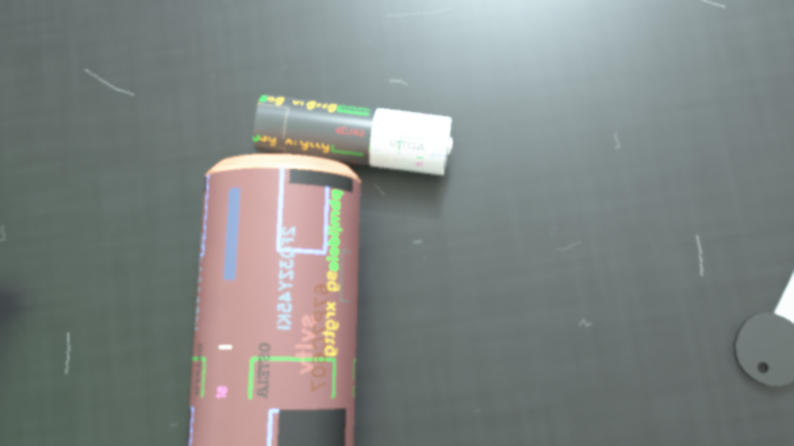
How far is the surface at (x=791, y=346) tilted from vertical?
90°.
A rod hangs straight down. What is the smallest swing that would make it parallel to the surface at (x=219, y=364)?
61°.
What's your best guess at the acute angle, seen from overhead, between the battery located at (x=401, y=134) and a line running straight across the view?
8°.
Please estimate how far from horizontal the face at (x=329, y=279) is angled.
47°.
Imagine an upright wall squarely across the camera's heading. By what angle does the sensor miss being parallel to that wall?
81°.
